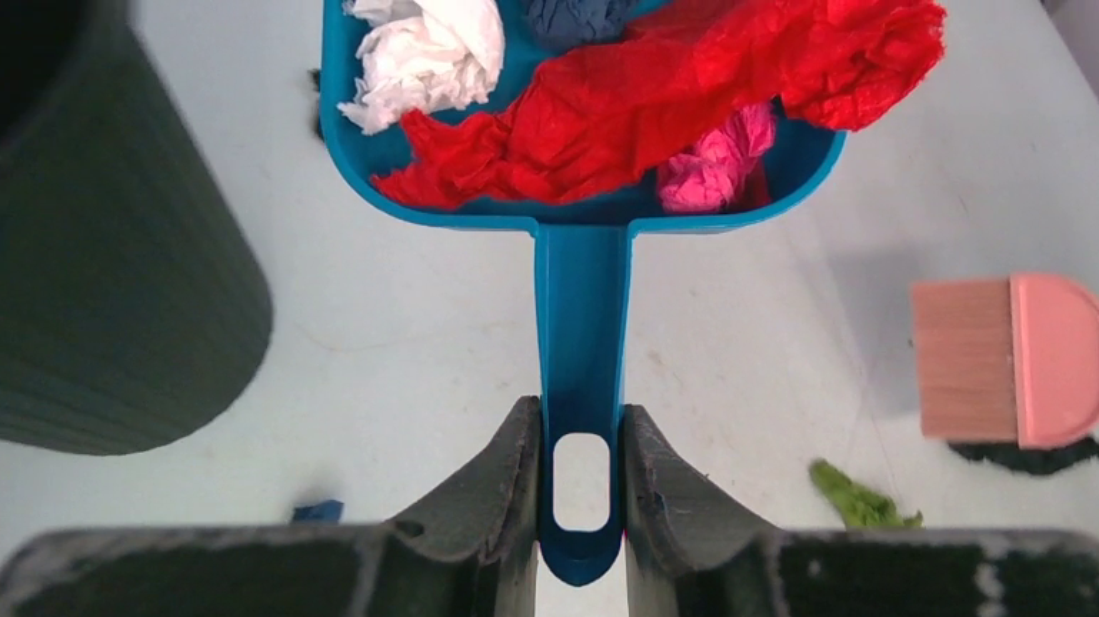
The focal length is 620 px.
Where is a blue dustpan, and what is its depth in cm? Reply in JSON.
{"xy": [582, 232], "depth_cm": 12.9}
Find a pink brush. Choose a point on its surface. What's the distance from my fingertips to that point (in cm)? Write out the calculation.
Where the fingertips would meet: at (589, 418), depth ≈ 14.9 cm
Pink brush: at (1023, 360), depth ≈ 40.6 cm
Forward = object depth - fingertip depth = 40.6 - 14.9 = 25.7 cm
Right of the fingertips ≈ 28.7 cm
Down from the fingertips ≈ -0.7 cm
Straight-line distance = sqrt(forward^2 + right^2 + down^2) = sqrt(25.7^2 + 28.7^2 + (-0.7)^2) = 38.5 cm
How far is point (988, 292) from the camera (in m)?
0.424
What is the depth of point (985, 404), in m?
0.426
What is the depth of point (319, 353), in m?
0.456
